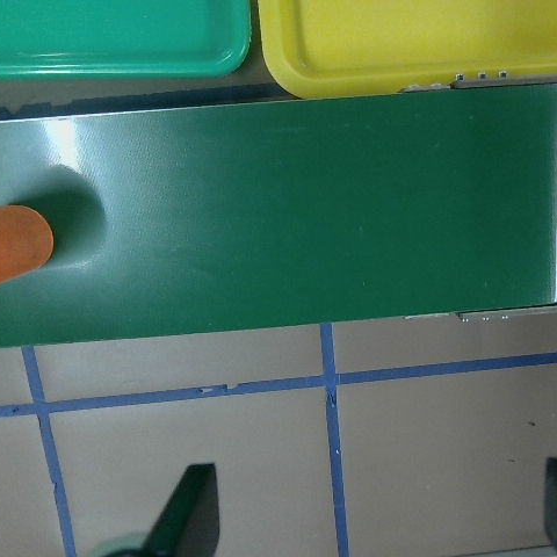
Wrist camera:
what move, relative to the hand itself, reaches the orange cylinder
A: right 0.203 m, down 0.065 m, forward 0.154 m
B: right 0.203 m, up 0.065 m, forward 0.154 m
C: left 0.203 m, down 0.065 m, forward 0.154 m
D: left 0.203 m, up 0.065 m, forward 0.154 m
D

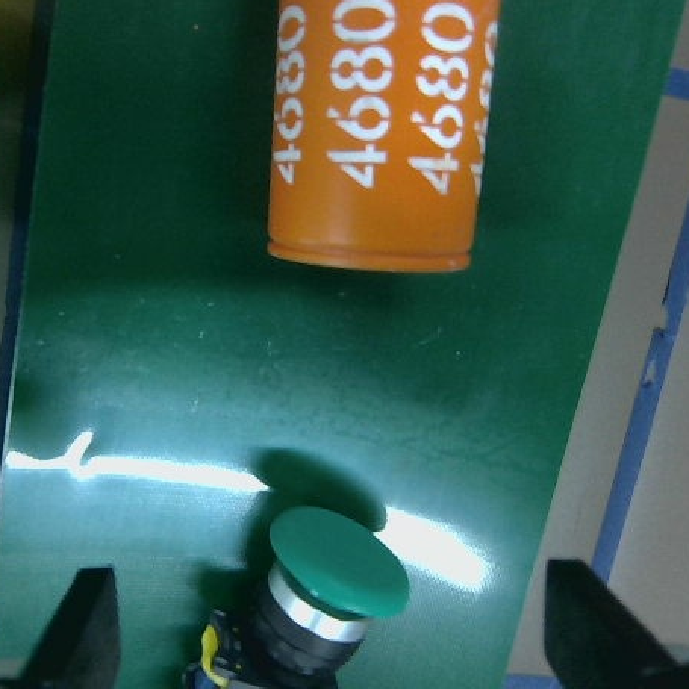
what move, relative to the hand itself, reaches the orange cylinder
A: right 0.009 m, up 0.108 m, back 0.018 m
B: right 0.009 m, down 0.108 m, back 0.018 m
A

